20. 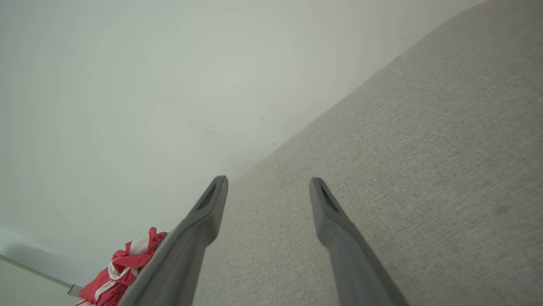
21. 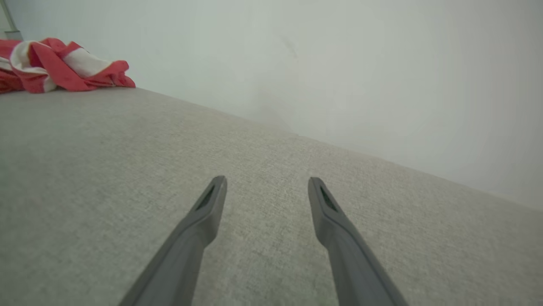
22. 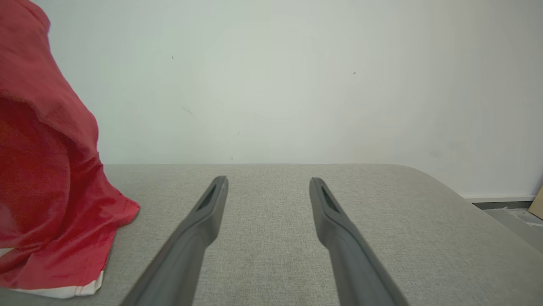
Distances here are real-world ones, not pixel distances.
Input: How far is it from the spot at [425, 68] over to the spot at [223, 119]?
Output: approx 24.7 in
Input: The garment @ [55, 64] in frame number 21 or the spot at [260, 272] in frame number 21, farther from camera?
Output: The garment @ [55, 64] in frame number 21 is deeper.
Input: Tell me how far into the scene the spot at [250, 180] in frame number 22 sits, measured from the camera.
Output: The depth is 14.7 in.
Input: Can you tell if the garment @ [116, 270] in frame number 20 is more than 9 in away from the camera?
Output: yes
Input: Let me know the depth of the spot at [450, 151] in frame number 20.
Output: I'd estimate 6.6 in.
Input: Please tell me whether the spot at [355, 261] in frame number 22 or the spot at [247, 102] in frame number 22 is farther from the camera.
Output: My answer is the spot at [247, 102] in frame number 22.
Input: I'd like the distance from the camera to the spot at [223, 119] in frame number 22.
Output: The spot at [223, 119] in frame number 22 sits about 26.6 in away.
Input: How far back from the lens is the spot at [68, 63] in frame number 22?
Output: Close to 24.4 in.
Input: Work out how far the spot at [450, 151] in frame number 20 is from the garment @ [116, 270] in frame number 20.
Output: My estimate is 23.7 in.
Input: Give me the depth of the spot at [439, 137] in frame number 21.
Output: It's roughly 15.7 in from the lens.
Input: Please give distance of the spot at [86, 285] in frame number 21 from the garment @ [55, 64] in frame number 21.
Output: Somewhere around 12.5 in.
